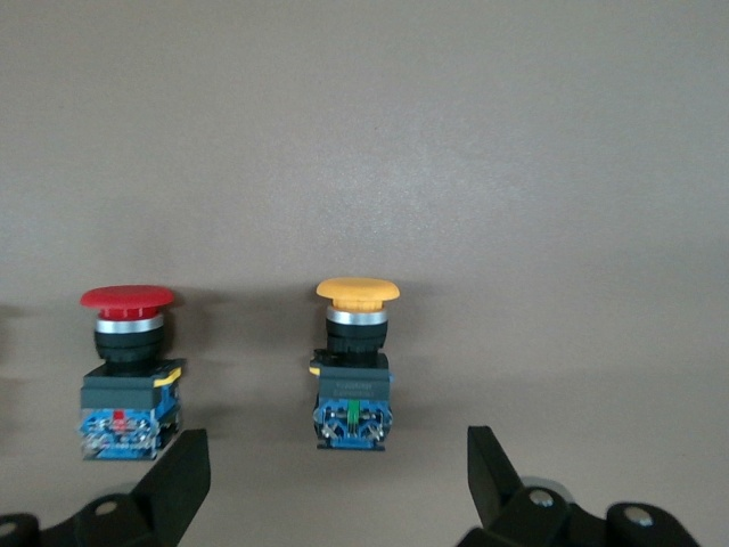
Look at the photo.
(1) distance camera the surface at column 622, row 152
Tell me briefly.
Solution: The range from the camera to the surface at column 622, row 152 is 23.1 cm.
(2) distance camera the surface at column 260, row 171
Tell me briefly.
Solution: The range from the camera to the surface at column 260, row 171 is 22.3 cm.
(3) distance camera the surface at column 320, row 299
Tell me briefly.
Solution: The range from the camera to the surface at column 320, row 299 is 22.9 cm.
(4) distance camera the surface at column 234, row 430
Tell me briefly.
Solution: The range from the camera to the surface at column 234, row 430 is 23.0 cm.
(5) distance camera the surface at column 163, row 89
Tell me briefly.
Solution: The range from the camera to the surface at column 163, row 89 is 21.8 cm.
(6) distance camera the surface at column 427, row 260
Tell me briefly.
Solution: The range from the camera to the surface at column 427, row 260 is 23.0 cm.
